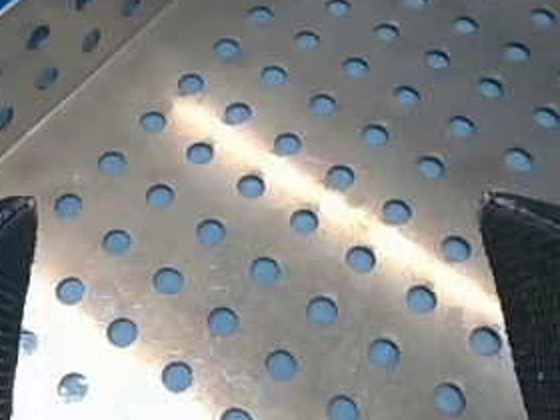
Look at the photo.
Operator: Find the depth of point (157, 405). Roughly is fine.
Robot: 17cm
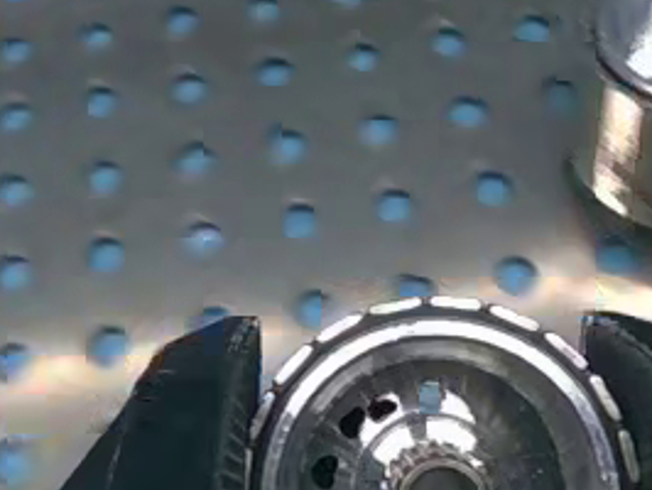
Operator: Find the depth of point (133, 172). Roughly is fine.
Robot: 19cm
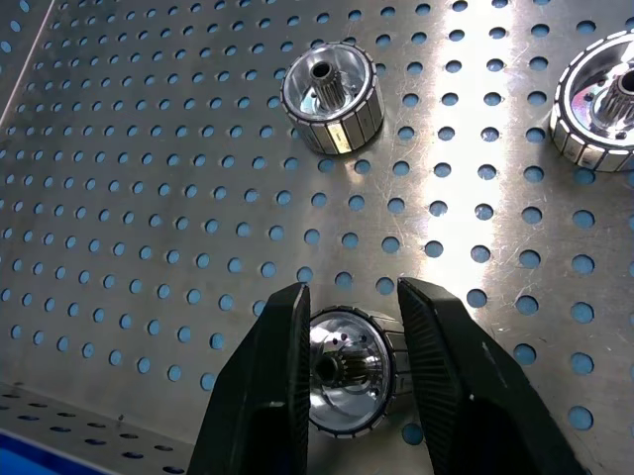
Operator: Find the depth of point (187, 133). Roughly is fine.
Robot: 19cm
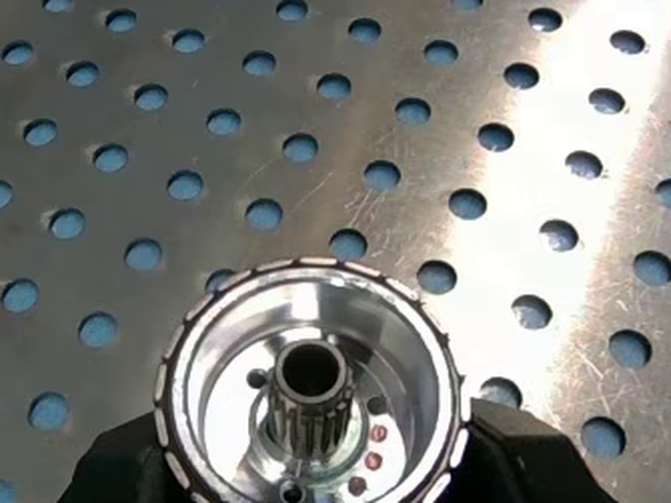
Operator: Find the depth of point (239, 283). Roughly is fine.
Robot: 11cm
